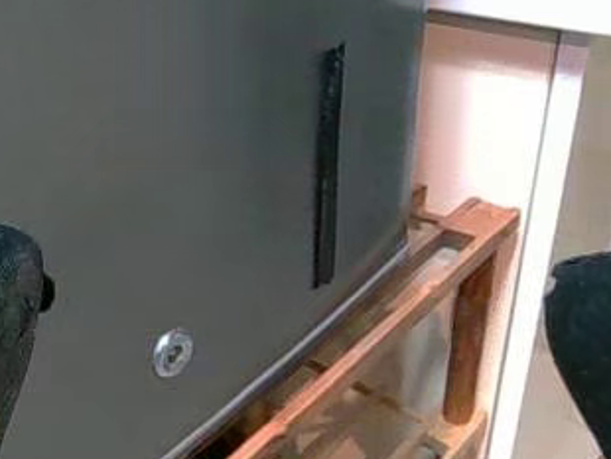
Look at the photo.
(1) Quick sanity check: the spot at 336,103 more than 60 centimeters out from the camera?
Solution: nope
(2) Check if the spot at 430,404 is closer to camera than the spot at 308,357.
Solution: nope
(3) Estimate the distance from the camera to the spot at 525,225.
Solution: about 53.7 centimeters
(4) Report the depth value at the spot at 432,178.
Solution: about 56.0 centimeters
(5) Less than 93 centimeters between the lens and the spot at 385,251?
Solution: yep
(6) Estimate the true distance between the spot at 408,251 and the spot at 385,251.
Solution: about 4.0 centimeters
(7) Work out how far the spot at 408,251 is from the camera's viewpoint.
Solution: about 48.5 centimeters
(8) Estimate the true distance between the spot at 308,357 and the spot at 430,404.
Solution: about 24.4 centimeters
